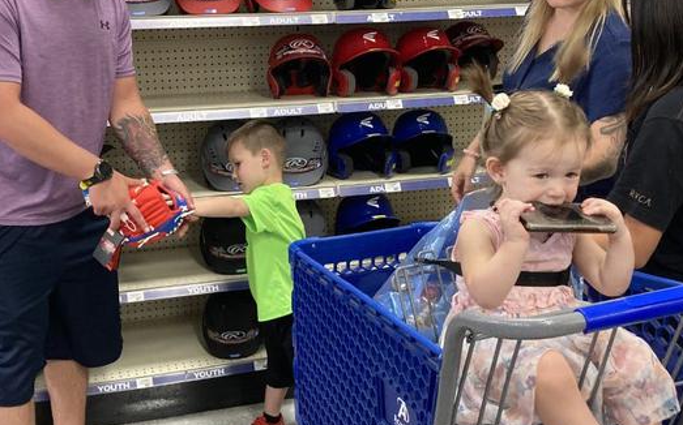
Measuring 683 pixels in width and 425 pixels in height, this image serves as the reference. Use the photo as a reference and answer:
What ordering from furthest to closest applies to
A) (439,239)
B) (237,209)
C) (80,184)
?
(237,209) → (80,184) → (439,239)

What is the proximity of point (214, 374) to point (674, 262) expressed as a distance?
6.79ft

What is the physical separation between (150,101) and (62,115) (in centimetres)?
113

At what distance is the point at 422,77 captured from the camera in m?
3.93

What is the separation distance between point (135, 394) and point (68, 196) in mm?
1297

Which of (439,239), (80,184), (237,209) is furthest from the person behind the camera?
(237,209)

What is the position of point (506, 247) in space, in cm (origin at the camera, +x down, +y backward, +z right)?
(6, -146, 27)

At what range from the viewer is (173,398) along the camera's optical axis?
3704mm

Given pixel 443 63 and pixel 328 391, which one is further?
pixel 443 63

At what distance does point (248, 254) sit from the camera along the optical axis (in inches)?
131

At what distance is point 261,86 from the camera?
4.01 m

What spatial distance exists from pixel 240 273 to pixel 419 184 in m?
0.82

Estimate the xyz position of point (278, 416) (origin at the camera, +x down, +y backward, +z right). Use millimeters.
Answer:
(780, -3405, -239)

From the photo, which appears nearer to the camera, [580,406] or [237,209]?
[580,406]

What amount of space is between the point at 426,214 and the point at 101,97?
207 centimetres

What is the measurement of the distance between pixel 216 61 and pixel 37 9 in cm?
157

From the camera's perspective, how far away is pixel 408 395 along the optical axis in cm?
149

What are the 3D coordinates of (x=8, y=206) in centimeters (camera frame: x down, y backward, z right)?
(-2, -257, -95)

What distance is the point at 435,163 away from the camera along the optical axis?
155 inches

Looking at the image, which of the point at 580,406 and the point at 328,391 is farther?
the point at 328,391

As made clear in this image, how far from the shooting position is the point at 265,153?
10.5 feet

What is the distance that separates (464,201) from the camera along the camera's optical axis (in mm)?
1882

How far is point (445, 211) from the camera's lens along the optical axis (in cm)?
438
